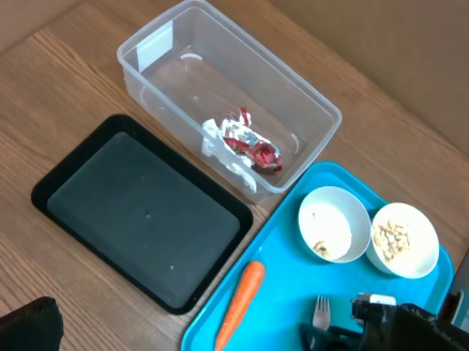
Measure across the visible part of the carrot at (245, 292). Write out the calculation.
Physical size: about 12.6 cm
Endpoints: (224, 347), (258, 262)
Size in pixels = sqrt((258 - 224)^2 + (347 - 262)^2) = 92 px
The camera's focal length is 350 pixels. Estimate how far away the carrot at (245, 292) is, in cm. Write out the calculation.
Depth = focal length * physical size / size in pixels = 350 * 12.6 / 92 = 47.9 cm
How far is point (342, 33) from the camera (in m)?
0.69
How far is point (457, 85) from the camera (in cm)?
61.4
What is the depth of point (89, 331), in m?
0.46
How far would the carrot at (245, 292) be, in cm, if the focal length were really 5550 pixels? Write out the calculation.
Depth = focal length * physical size / size in pixels = 5550 * 12.6 / 92 = 760.1 cm
